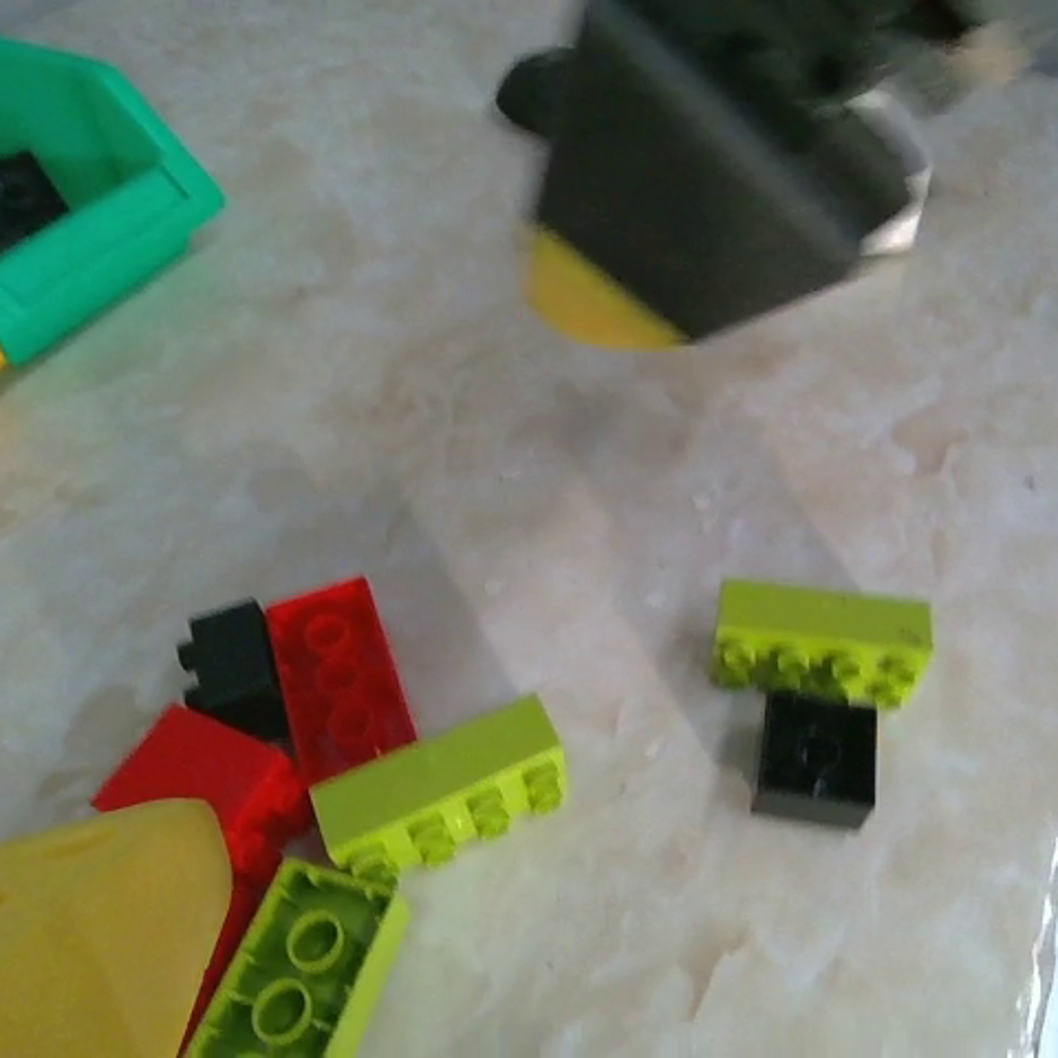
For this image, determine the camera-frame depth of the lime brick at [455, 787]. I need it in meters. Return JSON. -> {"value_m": 0.223}
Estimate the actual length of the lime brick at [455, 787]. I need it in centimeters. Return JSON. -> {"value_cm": 6.2}
